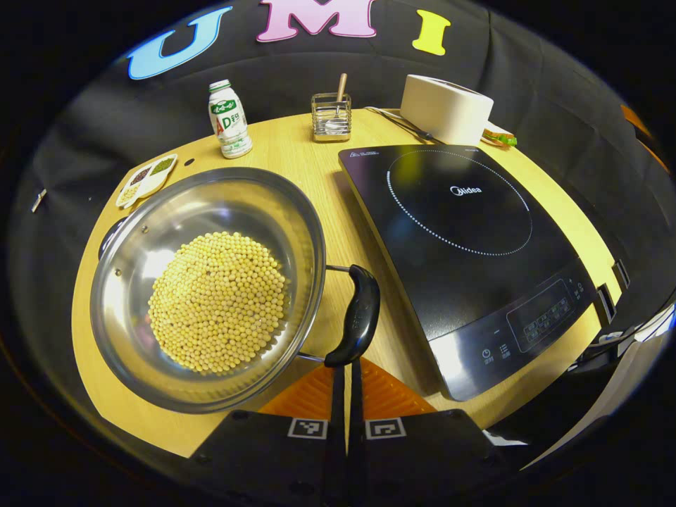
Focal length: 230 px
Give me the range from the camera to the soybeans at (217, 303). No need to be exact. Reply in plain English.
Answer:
I'd estimate 8 inches.
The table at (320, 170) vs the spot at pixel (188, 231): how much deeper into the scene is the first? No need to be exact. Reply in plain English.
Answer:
Looks like 4 inches.
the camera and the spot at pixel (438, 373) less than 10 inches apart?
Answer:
Yes
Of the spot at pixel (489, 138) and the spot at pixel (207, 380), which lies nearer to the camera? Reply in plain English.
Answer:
The spot at pixel (207, 380).
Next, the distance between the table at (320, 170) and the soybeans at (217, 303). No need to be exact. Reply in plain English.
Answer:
It's about 11 inches.
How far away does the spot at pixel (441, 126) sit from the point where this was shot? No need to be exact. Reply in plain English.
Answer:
It's roughly 14 inches from the lens.
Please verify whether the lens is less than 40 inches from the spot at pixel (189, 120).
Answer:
Yes
